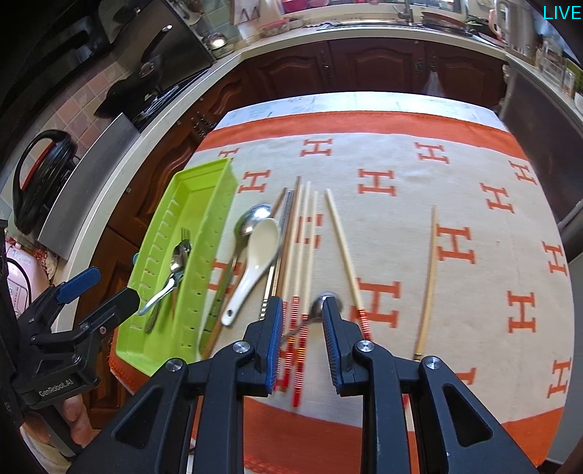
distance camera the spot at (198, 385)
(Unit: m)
0.063 m.

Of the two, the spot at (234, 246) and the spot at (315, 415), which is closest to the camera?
The spot at (315, 415).

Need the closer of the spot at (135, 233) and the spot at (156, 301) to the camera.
The spot at (156, 301).

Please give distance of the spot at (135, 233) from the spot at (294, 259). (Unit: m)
0.413 m.

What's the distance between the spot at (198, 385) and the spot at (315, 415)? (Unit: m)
0.151 m.

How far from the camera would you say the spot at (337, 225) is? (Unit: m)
0.243 m.

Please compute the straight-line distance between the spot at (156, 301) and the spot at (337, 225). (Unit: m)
0.239 m.

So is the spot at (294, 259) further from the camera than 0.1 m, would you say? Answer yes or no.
Yes.

